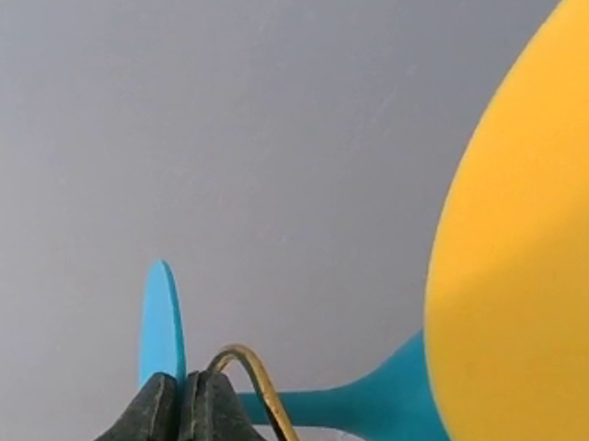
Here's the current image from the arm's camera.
camera distance: point (x=546, y=125) less than point (x=85, y=159)? yep
Point (x=506, y=252) is how far from the camera (centimeters)? Looks like 10.2 centimeters.
distance point (x=235, y=22) and point (x=506, y=252)
Give it in centimeters. The distance is about 22.8 centimeters.
Where along the depth axis is point (x=235, y=22), counting from the camera (centimeters)? About 30.6 centimeters.
how far away is point (x=6, y=118) from the camera in this shot
Give it in centimeters. 34.1 centimeters or so.
How far away from the viewer does point (x=308, y=131) sit (centimeters)? Close to 36.0 centimeters.
How far from point (x=526, y=362) is point (x=308, y=131) (centimeters)? It's about 27.6 centimeters.
